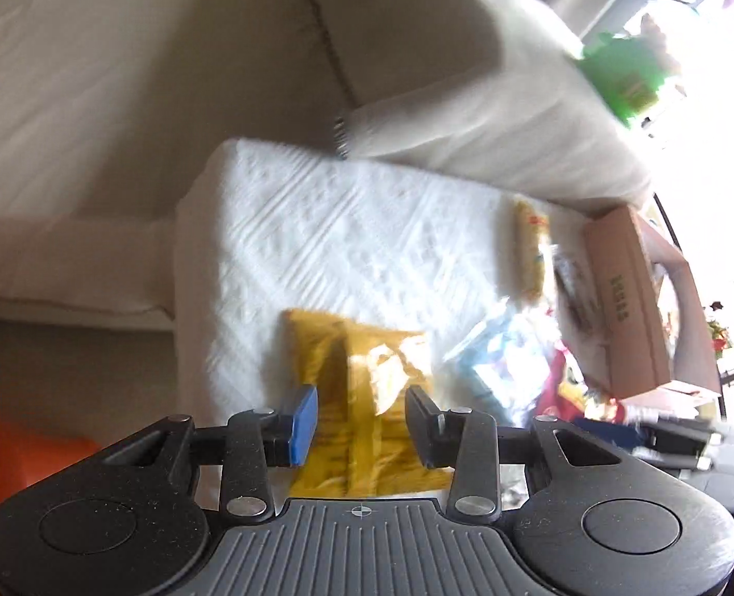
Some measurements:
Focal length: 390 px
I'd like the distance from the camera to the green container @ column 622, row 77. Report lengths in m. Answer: It's 0.250 m away.
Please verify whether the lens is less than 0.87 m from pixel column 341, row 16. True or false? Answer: true
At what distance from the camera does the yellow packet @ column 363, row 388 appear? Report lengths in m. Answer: Maybe 0.186 m.
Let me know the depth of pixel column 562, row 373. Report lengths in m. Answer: That's 0.267 m.
